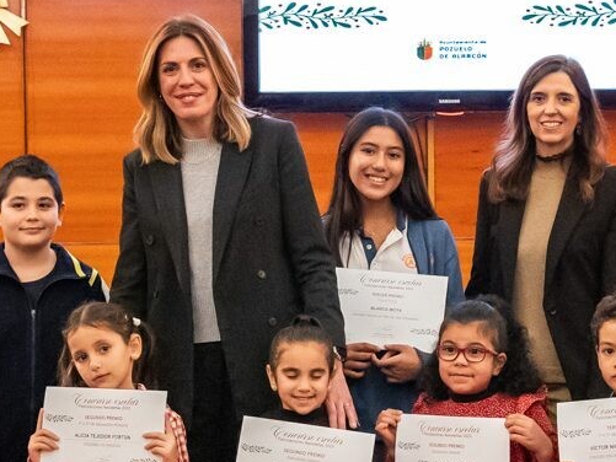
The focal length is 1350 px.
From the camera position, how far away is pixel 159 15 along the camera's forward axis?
19.9 ft

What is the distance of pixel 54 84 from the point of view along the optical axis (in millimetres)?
6067

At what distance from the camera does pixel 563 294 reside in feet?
11.1

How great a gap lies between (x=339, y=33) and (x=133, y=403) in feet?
10.3

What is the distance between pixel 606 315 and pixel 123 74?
3.51 meters

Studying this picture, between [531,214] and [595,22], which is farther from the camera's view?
[595,22]

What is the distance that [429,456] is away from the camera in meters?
3.00

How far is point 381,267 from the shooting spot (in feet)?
11.6

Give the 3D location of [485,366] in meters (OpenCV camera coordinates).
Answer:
(0.40, 0.31, 3.04)

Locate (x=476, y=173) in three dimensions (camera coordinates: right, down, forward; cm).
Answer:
(74, -25, 593)

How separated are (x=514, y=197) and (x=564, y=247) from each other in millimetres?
210

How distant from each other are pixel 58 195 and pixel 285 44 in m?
2.57

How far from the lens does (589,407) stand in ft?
9.48

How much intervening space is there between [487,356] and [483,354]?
0.01m

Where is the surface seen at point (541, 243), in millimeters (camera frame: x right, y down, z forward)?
(603, 34, 3467)

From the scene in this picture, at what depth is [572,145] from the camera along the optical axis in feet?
11.4

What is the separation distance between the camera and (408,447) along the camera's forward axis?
302 cm

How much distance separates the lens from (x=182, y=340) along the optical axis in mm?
3289

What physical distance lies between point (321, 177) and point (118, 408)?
3077 mm
